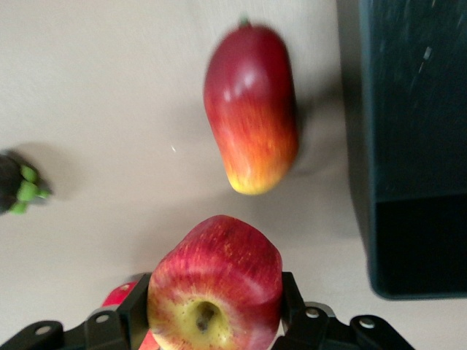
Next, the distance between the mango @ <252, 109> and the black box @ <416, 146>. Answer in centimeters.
approx. 14.2 cm
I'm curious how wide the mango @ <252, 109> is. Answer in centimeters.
approx. 5.8 cm
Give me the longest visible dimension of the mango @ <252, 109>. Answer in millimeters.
approx. 112 mm
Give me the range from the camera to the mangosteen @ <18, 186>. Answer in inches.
approx. 10.5 in
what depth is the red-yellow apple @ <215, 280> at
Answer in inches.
approx. 4.7 in
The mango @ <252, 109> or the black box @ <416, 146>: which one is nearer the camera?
the mango
